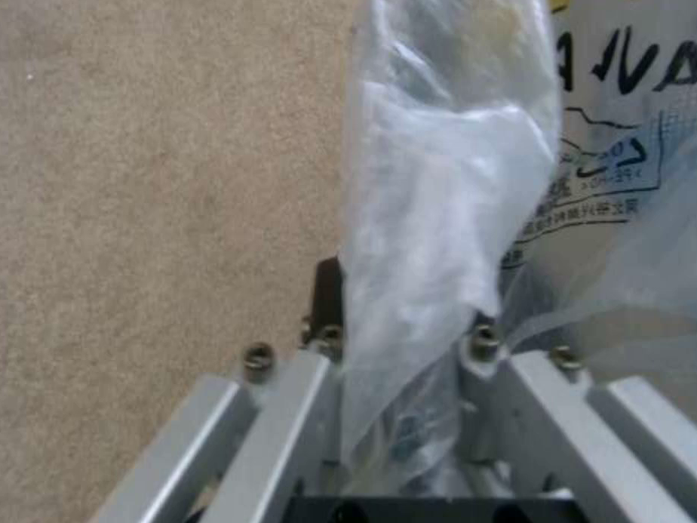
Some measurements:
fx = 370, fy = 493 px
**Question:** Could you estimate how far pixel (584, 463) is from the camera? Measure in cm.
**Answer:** Close to 6.2 cm.

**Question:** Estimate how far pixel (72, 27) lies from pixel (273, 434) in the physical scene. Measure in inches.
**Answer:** It's about 19.1 in.

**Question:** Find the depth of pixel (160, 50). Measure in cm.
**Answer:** 39.8 cm.

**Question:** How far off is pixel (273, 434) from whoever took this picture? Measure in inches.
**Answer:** That's 2.8 in.

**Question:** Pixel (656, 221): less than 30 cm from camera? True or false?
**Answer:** true

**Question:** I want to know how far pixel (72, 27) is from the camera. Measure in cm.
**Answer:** Close to 39.7 cm.

